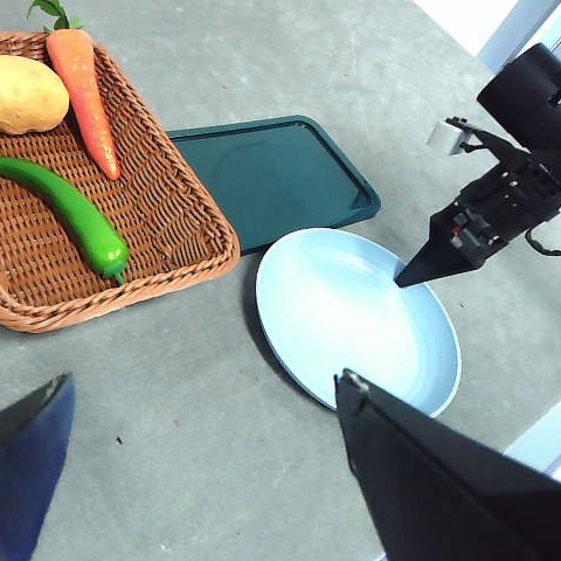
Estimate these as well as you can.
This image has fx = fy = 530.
The distance from the gripper fingertips to the pepper is what?
A. 31 centimeters
B. 8 centimeters
C. 16 centimeters
D. 4 centimeters
A. 31 centimeters
The distance from the gripper fingertips to the yellow-orange potato is what?
A. 7 centimeters
B. 37 centimeters
C. 12 centimeters
D. 21 centimeters
B. 37 centimeters
The distance from the gripper fingertips to the wicker basket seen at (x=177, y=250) is what?
A. 55 centimeters
B. 10 centimeters
C. 31 centimeters
D. 18 centimeters
C. 31 centimeters
The distance from the gripper fingertips to the blue plate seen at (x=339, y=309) is what?
A. 38 centimeters
B. 81 centimeters
C. 18 centimeters
D. 8 centimeters
A. 38 centimeters
The distance from the gripper fingertips to the carrot is what?
A. 18 centimeters
B. 86 centimeters
C. 40 centimeters
C. 40 centimeters
